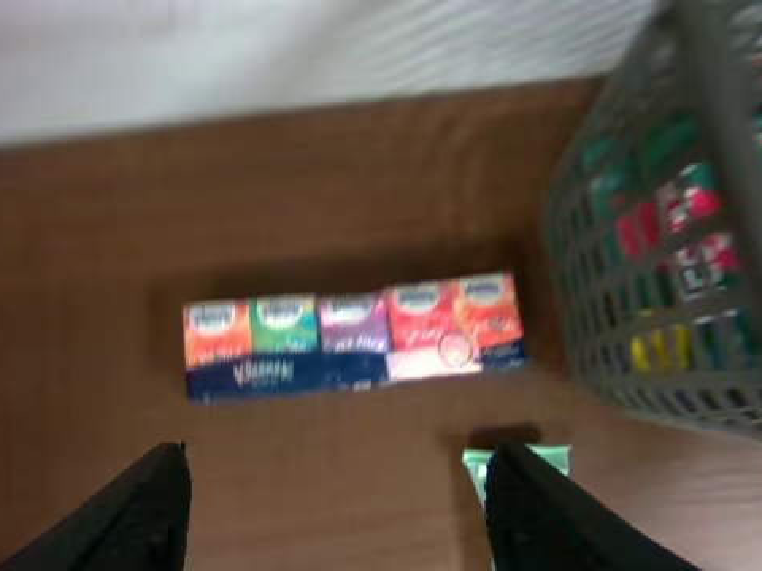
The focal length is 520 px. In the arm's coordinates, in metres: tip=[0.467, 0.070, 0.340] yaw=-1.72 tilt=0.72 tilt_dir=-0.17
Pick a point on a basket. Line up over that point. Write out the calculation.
Basket: pixel (700, 343)
Going straight down, the gripper lands at: (337, 436)
Error right in the picture ≈ 0.176 m
Error up in the picture ≈ 0.048 m
Picture right, in the arm's axes = (cos(yaw), sin(yaw)) = (cos(-1.72), sin(-1.72)) = (-0.149, -0.989)
Picture up, in the arm's axes = (-sin(yaw), cos(yaw)) = (0.989, -0.149)
Move = error right · picture right + error up · picture up = 0.176 · (-0.149, -0.989) + 0.048 · (0.989, -0.149) = (0.021, -0.181) m
New position = tip + move = (0.467, 0.070) + (0.021, -0.181) = (0.488, -0.111) m
Length of the move = √(0.021² + (-0.181)²) = 0.182 m
Lined up to begin with (within 0.02 m)? 0.182 ≥ 0.02, so no
